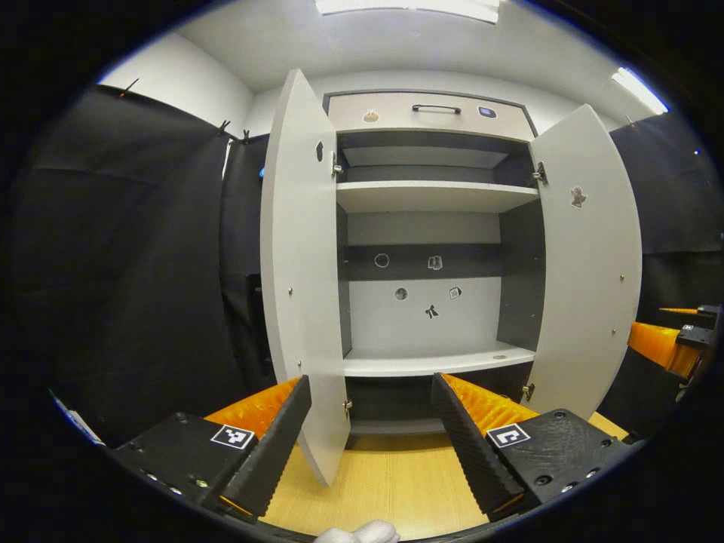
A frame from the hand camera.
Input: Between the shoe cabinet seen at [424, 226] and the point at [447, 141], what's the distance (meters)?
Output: Roughly 0.280 m.
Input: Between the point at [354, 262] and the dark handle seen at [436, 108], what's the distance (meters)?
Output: Roughly 0.498 m.
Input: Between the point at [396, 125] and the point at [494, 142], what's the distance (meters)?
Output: Roughly 0.230 m.
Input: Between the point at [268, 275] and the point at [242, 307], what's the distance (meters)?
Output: Roughly 0.747 m.
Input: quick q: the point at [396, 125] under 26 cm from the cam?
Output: No.
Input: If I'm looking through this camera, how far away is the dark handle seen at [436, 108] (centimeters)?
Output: Roughly 38.9 cm.
